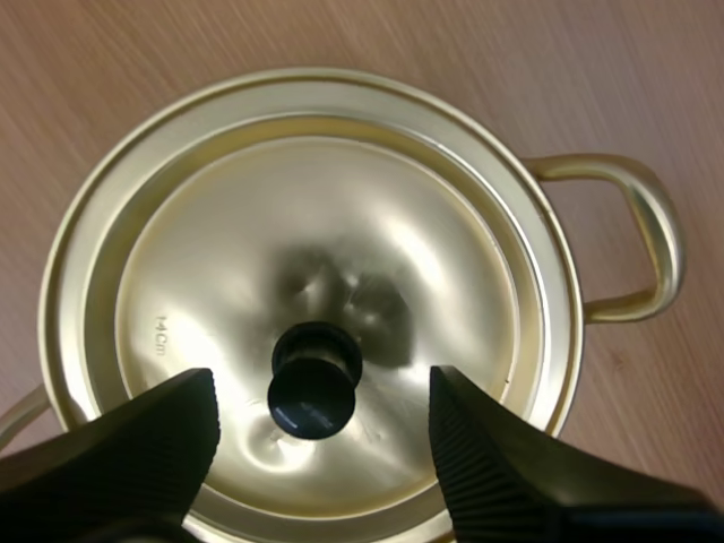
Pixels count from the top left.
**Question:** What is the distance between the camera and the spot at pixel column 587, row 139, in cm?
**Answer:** ~19.8 centimeters.

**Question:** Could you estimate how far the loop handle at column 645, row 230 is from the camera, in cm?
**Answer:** ~11.4 centimeters.

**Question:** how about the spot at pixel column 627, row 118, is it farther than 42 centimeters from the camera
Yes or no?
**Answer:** No.

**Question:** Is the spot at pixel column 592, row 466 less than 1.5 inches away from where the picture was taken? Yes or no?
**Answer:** No.

